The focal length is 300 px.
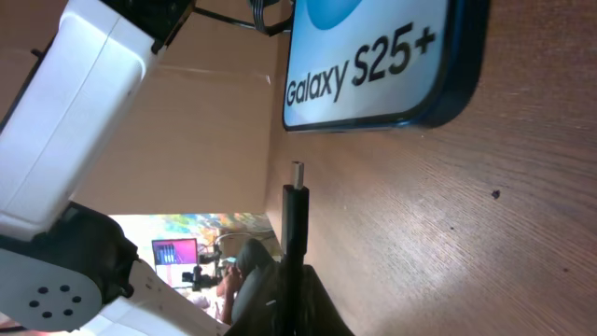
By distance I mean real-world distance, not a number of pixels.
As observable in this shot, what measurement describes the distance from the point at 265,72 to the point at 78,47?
62.0cm

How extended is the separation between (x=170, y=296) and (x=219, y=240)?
2.556 meters

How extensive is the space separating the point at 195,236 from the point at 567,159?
286.5 centimetres

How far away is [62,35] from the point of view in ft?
0.626

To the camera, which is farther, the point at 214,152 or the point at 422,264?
the point at 214,152

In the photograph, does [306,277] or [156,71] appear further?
[156,71]

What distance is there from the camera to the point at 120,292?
26.7 cm

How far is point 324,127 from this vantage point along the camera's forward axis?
0.262 ft

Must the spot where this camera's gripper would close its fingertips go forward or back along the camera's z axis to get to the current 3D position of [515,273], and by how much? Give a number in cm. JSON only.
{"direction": "forward", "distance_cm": 10.4}

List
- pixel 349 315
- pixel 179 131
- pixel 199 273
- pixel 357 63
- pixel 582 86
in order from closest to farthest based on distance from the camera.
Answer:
pixel 357 63 → pixel 582 86 → pixel 349 315 → pixel 179 131 → pixel 199 273

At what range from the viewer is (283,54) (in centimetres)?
71.3

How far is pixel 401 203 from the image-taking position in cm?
31.0

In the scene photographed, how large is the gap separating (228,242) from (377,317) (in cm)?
254.6

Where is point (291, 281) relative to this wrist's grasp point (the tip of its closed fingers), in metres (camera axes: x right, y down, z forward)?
(-0.001, -0.005, -0.015)

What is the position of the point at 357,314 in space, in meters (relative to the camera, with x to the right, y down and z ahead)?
(0.081, 0.193, 0.395)

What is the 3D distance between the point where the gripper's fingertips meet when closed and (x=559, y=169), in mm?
177

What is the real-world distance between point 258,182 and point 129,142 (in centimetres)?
35.6

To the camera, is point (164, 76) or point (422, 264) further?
point (164, 76)

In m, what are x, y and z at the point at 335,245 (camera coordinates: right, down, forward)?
(0.060, 0.119, 0.456)

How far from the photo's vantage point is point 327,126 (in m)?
0.078

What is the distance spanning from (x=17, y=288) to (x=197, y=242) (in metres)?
2.652

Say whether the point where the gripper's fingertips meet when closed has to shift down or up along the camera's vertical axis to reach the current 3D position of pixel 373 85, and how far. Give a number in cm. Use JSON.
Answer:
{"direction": "up", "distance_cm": 5.1}

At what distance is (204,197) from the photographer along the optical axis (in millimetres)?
862

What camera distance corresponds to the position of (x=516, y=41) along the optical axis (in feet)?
0.649

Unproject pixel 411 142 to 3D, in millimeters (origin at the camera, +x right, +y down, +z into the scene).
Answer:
(113, -24, 294)

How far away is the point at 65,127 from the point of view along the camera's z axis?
8.28 inches

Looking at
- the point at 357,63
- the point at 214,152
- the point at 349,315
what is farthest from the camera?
the point at 214,152
